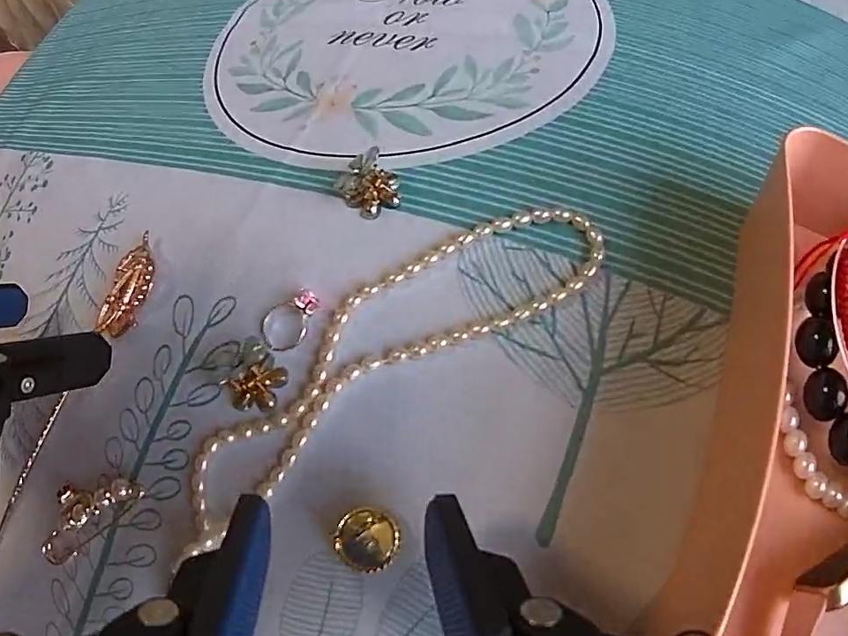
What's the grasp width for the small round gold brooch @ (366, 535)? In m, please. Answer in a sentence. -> The true width of the small round gold brooch @ (366, 535) is 0.019 meters.
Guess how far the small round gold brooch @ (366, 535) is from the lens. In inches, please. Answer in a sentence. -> The camera sees the small round gold brooch @ (366, 535) at a depth of 5.8 inches.
